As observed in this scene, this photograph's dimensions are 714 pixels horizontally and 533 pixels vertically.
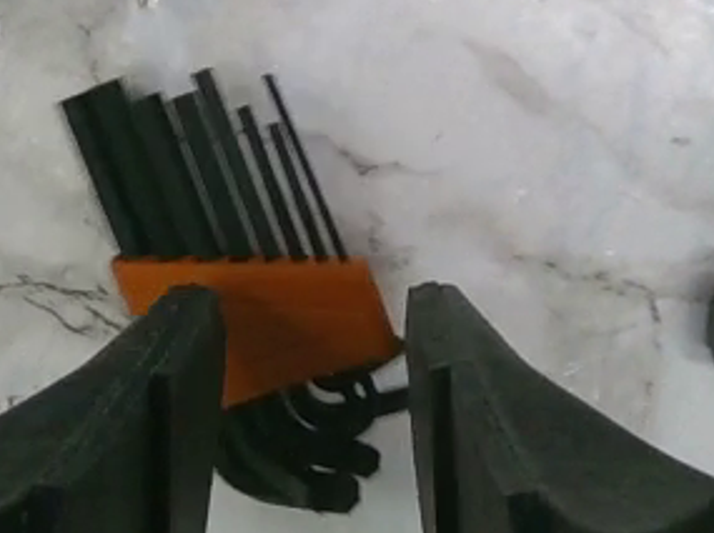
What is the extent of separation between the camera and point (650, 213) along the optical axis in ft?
0.578

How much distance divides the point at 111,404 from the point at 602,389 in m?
0.113

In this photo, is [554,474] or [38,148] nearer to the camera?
[554,474]

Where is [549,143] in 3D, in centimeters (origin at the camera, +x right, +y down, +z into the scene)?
(3.4, -2.2, 17.2)

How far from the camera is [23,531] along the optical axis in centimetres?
6.8

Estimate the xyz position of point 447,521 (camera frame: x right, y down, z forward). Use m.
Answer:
(0.010, 0.028, 0.111)

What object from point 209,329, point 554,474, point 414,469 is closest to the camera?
point 554,474

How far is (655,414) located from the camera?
0.188 m

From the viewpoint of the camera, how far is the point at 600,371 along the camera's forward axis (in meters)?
0.185

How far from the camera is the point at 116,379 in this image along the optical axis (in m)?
0.104

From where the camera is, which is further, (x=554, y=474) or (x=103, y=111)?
(x=103, y=111)

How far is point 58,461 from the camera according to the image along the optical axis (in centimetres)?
8.4

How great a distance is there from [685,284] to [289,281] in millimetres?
72

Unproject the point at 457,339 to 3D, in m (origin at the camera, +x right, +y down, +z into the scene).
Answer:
(0.012, 0.008, 0.117)

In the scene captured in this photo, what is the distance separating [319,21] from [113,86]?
3.7 centimetres

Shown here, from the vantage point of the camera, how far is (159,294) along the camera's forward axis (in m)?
0.172

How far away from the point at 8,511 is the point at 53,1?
0.115 meters

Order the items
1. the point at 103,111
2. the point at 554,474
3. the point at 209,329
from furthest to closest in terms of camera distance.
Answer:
the point at 103,111, the point at 209,329, the point at 554,474

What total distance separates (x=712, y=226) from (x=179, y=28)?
0.331 ft

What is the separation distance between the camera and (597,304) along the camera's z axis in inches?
7.13

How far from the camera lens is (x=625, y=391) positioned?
18.6 centimetres

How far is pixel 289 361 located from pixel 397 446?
0.099ft

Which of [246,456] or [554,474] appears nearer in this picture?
[554,474]
